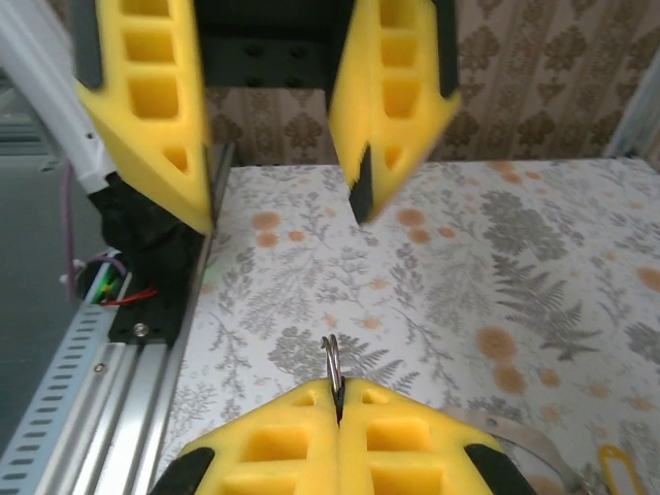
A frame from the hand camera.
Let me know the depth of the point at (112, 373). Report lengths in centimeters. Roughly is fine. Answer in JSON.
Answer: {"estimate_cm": 39}
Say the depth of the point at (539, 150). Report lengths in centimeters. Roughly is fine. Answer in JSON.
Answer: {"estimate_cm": 76}
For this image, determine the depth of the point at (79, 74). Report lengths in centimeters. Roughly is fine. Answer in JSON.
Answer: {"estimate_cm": 9}
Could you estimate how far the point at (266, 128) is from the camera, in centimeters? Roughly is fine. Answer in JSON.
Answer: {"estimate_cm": 71}
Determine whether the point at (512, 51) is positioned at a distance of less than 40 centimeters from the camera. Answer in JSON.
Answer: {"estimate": false}
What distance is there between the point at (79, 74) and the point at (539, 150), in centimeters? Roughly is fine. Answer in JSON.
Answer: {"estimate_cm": 83}
